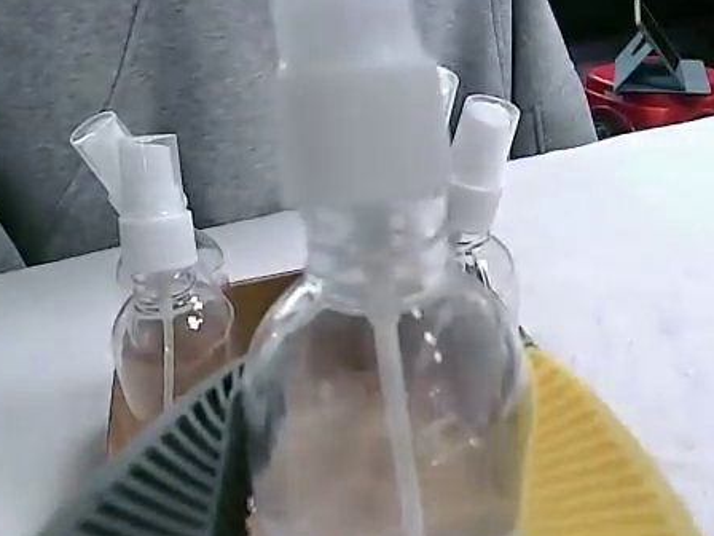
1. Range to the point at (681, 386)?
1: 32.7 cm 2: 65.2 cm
1
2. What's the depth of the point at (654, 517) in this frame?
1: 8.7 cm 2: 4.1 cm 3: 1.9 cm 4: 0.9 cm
1
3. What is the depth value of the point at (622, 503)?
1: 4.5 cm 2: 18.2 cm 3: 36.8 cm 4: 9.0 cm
4
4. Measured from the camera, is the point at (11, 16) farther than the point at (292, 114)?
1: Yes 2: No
1
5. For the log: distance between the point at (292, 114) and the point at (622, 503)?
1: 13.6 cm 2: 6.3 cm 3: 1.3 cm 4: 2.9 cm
2
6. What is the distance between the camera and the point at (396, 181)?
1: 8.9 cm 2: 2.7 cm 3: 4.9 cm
1
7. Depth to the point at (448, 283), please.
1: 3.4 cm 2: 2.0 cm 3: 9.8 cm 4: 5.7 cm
3
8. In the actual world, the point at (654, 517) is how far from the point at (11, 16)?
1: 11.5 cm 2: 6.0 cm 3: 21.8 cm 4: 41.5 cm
4
